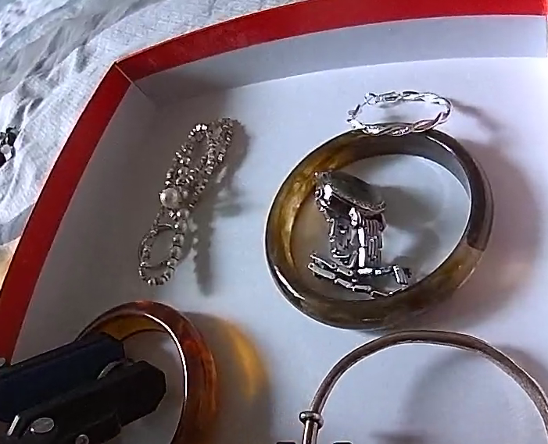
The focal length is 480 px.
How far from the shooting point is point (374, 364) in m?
0.13

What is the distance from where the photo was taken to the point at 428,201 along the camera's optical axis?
15.4cm

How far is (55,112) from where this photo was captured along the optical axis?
0.32 metres

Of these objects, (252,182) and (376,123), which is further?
(252,182)

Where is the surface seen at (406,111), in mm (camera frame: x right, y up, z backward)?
(50, 44, -180)

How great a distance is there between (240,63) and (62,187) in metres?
0.10

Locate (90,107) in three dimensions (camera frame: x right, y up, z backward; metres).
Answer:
(-0.090, 0.060, -0.223)

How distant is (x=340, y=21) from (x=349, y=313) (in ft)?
0.41

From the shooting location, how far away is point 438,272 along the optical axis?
129mm

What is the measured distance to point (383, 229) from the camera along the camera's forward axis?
0.494 ft

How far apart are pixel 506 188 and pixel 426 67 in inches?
2.81

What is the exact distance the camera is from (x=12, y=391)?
0.449 ft

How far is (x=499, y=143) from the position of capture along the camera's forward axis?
0.511 feet

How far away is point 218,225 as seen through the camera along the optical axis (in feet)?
0.61

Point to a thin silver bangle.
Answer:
(540,403)

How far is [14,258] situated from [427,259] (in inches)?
6.32

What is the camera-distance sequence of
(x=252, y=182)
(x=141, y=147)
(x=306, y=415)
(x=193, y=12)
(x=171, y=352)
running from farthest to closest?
(x=193, y=12) > (x=141, y=147) > (x=252, y=182) > (x=171, y=352) > (x=306, y=415)

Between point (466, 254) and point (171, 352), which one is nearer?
point (466, 254)
